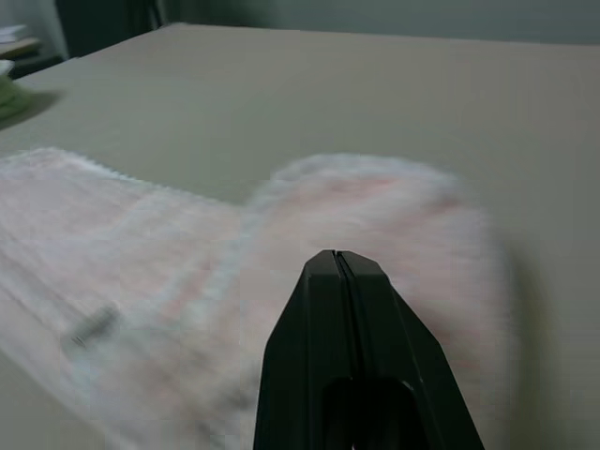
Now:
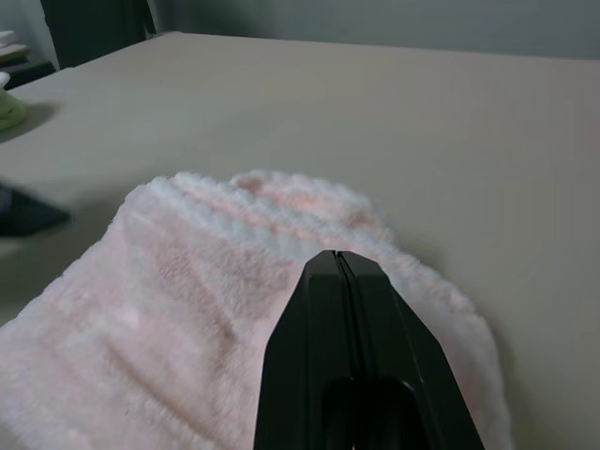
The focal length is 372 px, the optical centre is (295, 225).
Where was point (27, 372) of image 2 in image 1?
out of view
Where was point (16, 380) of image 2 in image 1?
out of view
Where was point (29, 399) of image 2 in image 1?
out of view
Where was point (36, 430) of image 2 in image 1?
out of view
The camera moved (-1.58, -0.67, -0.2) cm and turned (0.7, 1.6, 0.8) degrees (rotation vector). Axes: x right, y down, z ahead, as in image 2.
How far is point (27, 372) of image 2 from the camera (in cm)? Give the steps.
In image 1: out of view, so can't triangulate
Depth ≈ 13.2 cm
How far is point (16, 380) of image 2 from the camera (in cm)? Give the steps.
In image 1: out of view, so can't triangulate
Depth ≈ 13.2 cm
